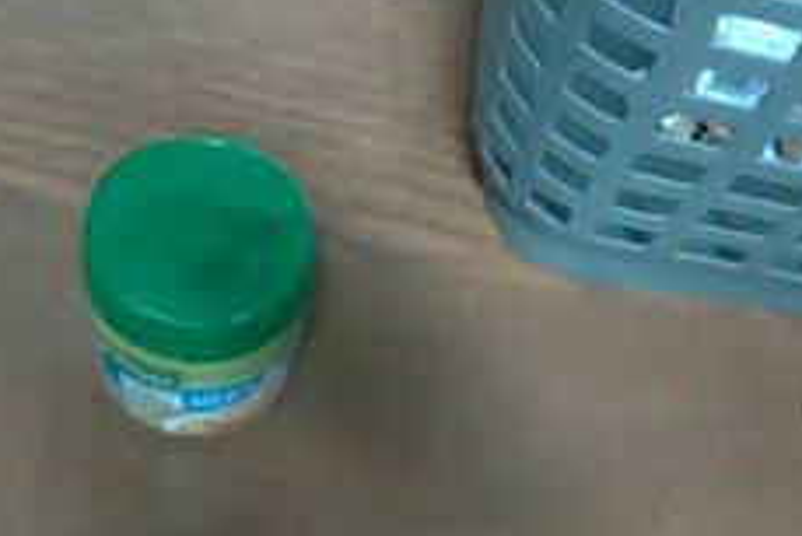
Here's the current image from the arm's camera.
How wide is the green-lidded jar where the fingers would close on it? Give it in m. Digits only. 0.062
